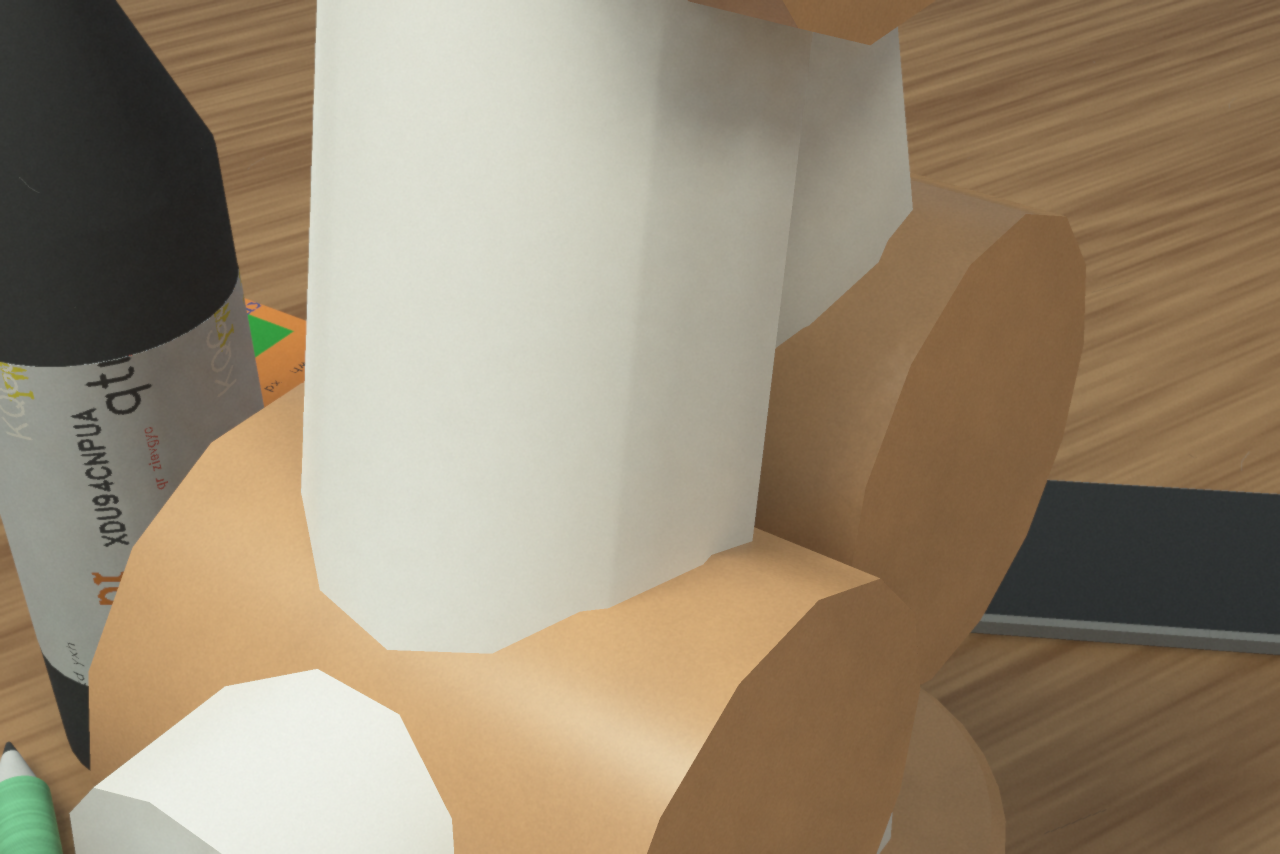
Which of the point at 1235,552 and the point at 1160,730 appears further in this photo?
the point at 1235,552

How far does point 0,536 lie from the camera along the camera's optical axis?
637 millimetres

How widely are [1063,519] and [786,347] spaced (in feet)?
0.985

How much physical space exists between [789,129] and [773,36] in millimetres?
18

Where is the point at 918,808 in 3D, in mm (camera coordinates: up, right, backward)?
(-100, 73, -476)

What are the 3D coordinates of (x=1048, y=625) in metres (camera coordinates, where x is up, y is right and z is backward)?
(-0.063, 0.129, -0.574)

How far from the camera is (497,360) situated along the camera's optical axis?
27.8cm

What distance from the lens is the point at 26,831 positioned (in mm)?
501

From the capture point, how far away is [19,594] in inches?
24.08

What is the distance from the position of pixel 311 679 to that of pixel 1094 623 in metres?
0.337

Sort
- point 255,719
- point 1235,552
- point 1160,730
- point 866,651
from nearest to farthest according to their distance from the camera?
1. point 255,719
2. point 866,651
3. point 1160,730
4. point 1235,552

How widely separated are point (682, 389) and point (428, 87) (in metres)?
0.061

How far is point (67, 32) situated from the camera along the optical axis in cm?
42.3

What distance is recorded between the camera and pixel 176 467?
476 millimetres

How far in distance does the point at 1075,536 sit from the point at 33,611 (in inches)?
13.00

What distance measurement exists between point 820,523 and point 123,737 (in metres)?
0.132

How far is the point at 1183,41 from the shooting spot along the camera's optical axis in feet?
3.108

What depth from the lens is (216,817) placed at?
278mm

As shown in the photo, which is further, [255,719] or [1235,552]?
[1235,552]

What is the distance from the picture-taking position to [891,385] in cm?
33.1

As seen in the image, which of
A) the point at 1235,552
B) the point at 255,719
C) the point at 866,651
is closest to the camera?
the point at 255,719

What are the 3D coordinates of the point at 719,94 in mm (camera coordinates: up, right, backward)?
(50, 12, -273)
